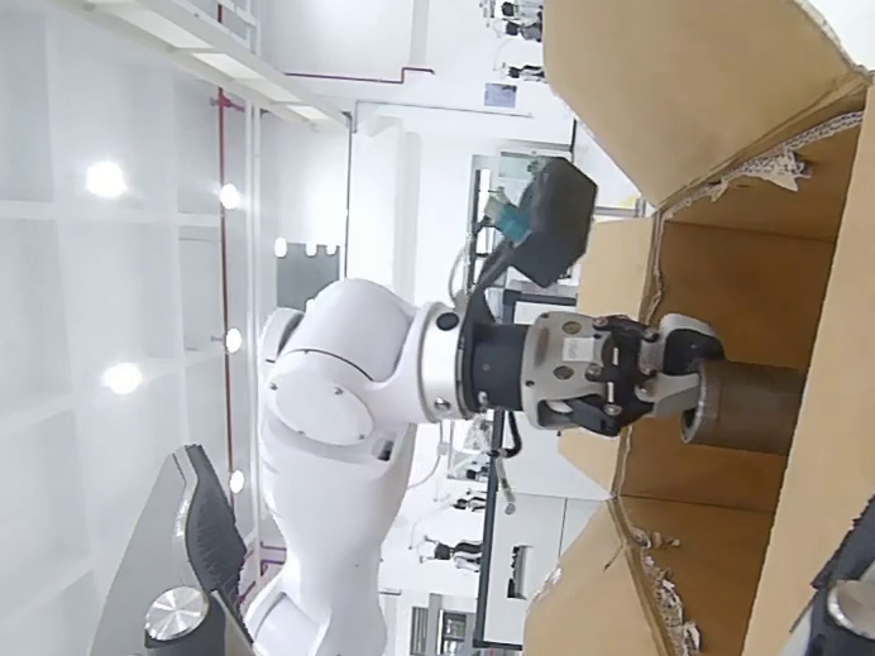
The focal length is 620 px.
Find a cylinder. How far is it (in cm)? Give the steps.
Pixel: (736, 412)
Edge pixels: (736, 450), (748, 363)
Apparent span = sqrt((748 - 736)**2 + (450 - 363)**2) = 88 px
Real span ~ 5.0 cm
Depth = focal length * real span / apparent span = 620 * 5.0 / 88 = 35.2 cm
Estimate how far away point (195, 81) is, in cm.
467.5
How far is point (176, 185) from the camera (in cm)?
464.5
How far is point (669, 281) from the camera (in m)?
0.445
